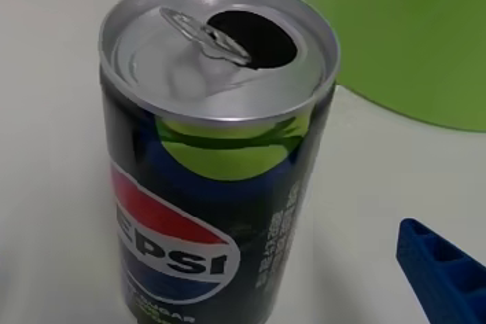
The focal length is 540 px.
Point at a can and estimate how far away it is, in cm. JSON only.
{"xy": [216, 120], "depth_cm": 9.8}
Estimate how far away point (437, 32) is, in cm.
21.8
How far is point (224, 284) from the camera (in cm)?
13.6
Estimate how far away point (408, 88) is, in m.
0.240
